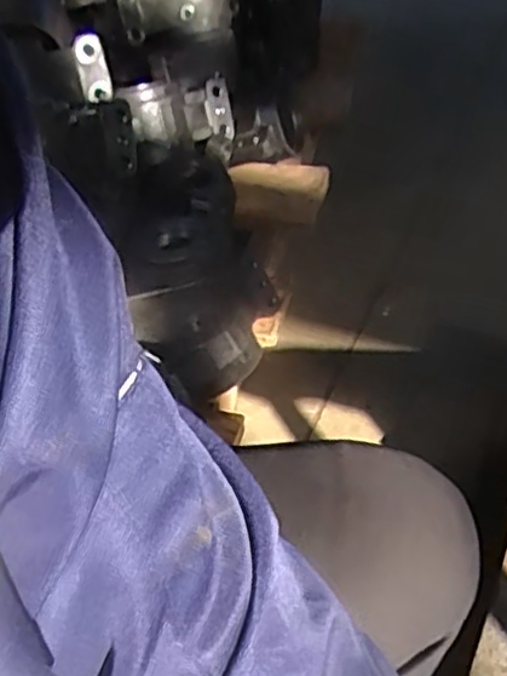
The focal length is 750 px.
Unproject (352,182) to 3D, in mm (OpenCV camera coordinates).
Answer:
(169, -264, 1309)

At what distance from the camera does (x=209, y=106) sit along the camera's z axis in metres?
1.089

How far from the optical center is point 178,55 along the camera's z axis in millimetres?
1108

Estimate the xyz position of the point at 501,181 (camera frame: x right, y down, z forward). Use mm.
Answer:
(424, -266, 1314)

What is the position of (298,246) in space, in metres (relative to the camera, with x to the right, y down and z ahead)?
(0.073, -0.147, 1.237)

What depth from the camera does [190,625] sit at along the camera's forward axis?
238 millimetres

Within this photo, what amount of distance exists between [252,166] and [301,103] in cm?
22.3

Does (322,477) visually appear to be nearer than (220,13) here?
Yes

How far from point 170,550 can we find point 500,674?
1.643ft

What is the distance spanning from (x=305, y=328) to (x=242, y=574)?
0.849 meters

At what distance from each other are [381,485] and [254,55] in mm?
1000

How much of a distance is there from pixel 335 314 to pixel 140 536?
38.89 inches

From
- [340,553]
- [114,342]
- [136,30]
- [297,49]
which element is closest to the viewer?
[114,342]

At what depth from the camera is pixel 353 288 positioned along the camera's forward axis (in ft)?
3.984

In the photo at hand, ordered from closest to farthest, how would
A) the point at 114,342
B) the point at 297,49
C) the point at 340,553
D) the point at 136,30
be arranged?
the point at 114,342, the point at 340,553, the point at 136,30, the point at 297,49

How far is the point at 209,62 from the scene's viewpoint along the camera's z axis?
3.648 ft

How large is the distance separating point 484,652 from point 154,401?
51.8 cm

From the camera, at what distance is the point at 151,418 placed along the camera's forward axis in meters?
0.230

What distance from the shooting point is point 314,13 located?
1293 mm

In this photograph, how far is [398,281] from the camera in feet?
3.872

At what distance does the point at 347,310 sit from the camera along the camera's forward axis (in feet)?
3.880

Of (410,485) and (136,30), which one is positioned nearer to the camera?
(410,485)

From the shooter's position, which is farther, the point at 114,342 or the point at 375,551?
the point at 375,551
